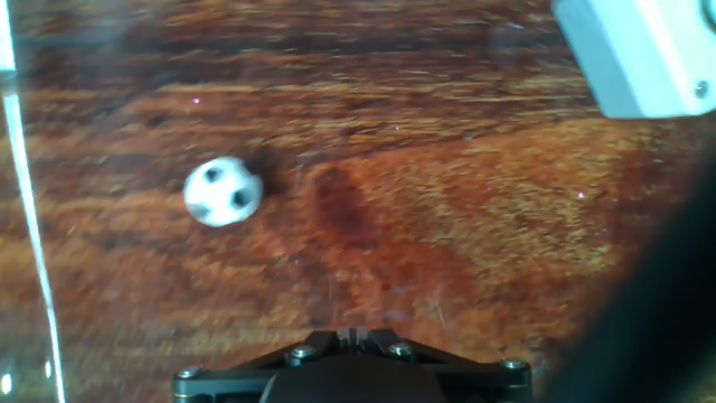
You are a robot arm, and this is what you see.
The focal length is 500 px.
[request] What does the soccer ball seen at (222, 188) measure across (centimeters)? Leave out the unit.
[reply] 3.9
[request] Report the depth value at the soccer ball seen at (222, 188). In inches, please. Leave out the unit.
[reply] 9.9
